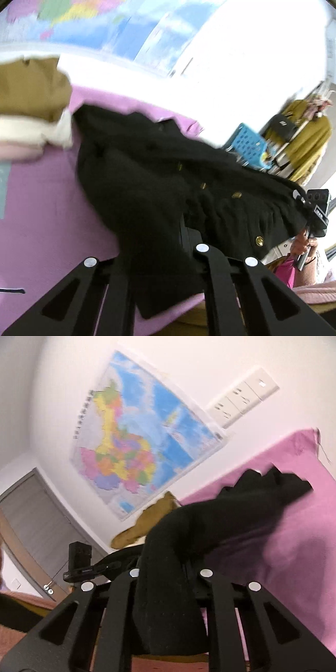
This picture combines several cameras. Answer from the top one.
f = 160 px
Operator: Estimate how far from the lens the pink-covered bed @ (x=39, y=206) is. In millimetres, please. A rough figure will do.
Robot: 153
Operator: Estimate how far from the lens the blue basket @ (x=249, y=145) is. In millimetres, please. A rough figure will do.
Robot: 875
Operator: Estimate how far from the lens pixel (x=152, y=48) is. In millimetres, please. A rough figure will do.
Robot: 374
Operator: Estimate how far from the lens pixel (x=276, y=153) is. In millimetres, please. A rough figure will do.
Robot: 941
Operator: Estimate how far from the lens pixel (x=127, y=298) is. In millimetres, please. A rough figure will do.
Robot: 42
